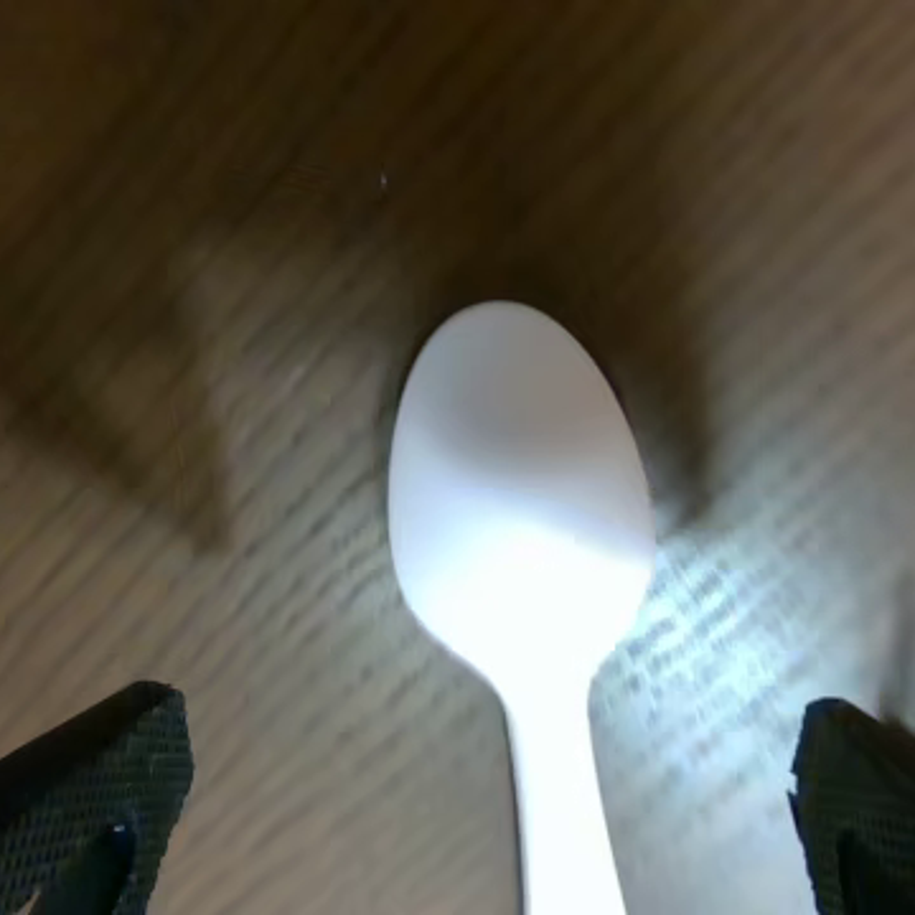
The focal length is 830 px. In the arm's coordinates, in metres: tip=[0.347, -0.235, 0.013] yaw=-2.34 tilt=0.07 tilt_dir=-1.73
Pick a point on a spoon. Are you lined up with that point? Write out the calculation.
Spoon: pixel (524, 537)
Going straight down, the gripper lands at: (476, 646)
Offset right in the image ≈ 0.007 m
Offset up in the image ≈ 0.018 m
Image right, in the arm's axes = (cos(yaw), sin(yaw)) = (cos(-2.34), sin(-2.34)) = (-0.696, -0.718)
Image up, in the arm's axes = (-sin(yaw), cos(yaw)) = (0.718, -0.696)
Move = offset right × image right + offset up × image up = 0.007 × (-0.696, -0.718) + 0.018 × (0.718, -0.696) = (0.008, -0.018) m
Goal = tip + move = (0.347, -0.235) + (0.008, -0.018) = (0.355, -0.253) m
Length of the move = √(0.008² + (-0.018)²) = 0.01970 m
Lined up (within 0.02 m)? 0.01970 < 0.02, so yes
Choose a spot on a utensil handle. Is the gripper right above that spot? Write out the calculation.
Utensil handle: pixel (570, 867)
Going straight down, the gripper lands at: (476, 646)
Offset right in the image ≈ 0.016 m
Offset up in the image ≈ -0.048 m
Image right, in the arm's axes = (cos(yaw), sin(yaw)) = (cos(-2.34), sin(-2.34)) = (-0.696, -0.718)
Image up, in the arm's axes = (-sin(yaw), cos(yaw)) = (0.718, -0.696)
Move = offset right × image right + offset up × image up = 0.016 × (-0.696, -0.718) + (-0.048) × (0.718, -0.696) = (-0.046, 0.022) m
Goal = tip + move = (0.347, -0.235) + (-0.046, 0.022) = (0.301, -0.213) m
Length of the move = √((-0.046)² + 0.022²) = 0.051 m
Lined up (within 0.02 m)? 0.051 ≥ 0.02, so no
